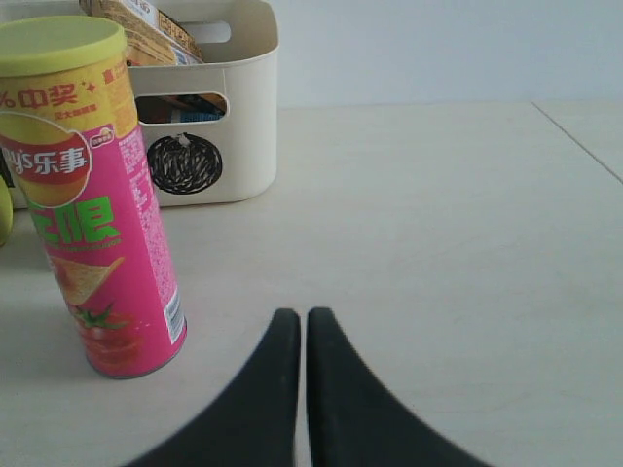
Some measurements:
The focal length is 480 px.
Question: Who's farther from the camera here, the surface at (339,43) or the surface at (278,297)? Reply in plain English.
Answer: Given the surface at (339,43) and the surface at (278,297), the farther one from the lens is the surface at (339,43).

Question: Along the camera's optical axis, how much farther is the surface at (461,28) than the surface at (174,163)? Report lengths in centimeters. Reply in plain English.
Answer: With the surface at (174,163) set to zero depth, the surface at (461,28) sits at 16 cm.

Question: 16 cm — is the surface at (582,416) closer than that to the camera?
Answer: No

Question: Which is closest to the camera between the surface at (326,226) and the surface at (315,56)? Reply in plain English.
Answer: Checking the surface at (326,226) against the surface at (315,56), the one with less depth is the surface at (326,226).

